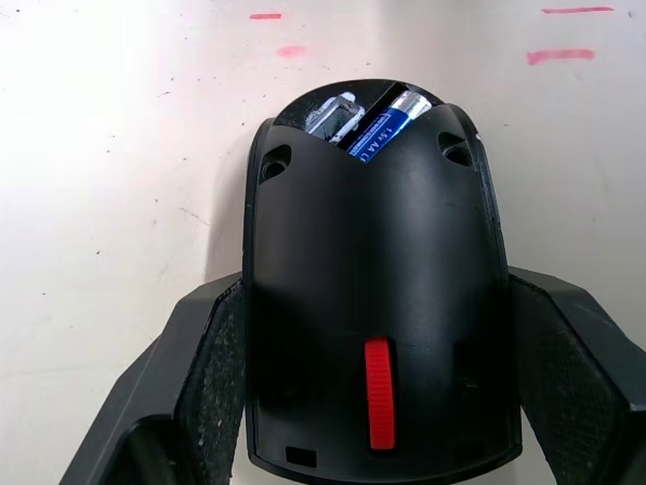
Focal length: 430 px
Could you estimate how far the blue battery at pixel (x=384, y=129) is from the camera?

From where the picture was taken, the blue battery at pixel (x=384, y=129) is about 0.100 m away.

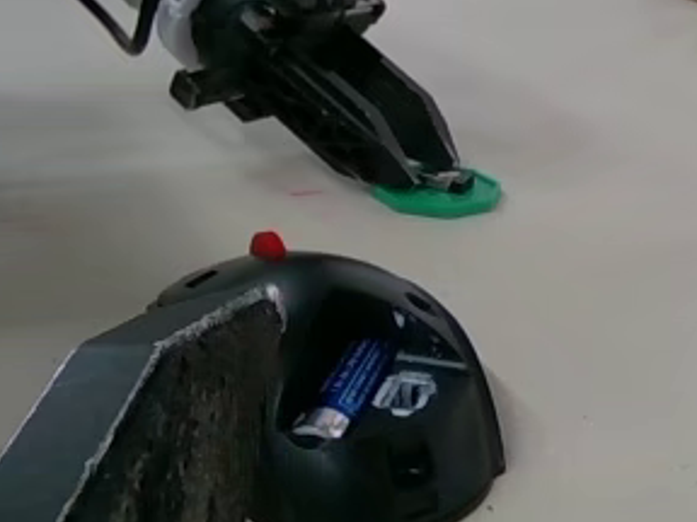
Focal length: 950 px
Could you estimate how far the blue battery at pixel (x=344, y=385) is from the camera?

From where the picture was taken, the blue battery at pixel (x=344, y=385) is about 0.200 m away.

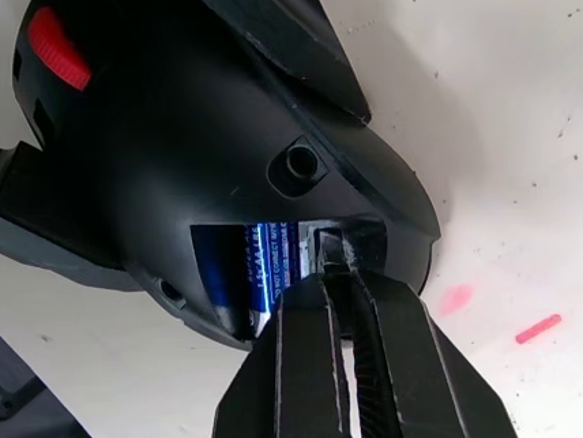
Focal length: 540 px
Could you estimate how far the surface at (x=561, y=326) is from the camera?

From where the picture was taken, the surface at (x=561, y=326) is about 0.125 m away.

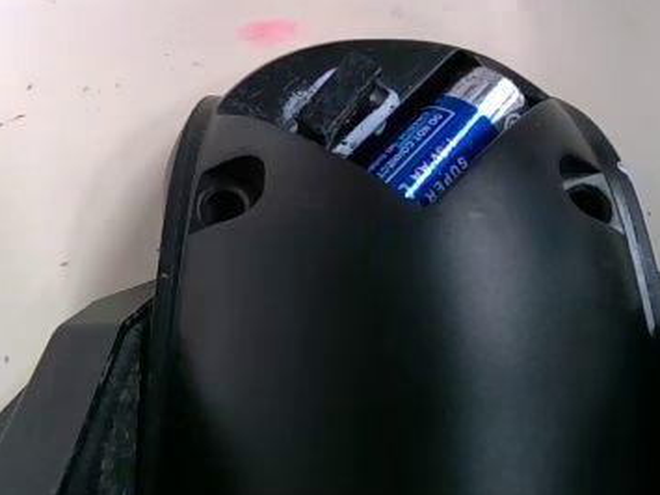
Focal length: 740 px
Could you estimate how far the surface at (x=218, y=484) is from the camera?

From where the picture was taken, the surface at (x=218, y=484) is about 0.070 m away.

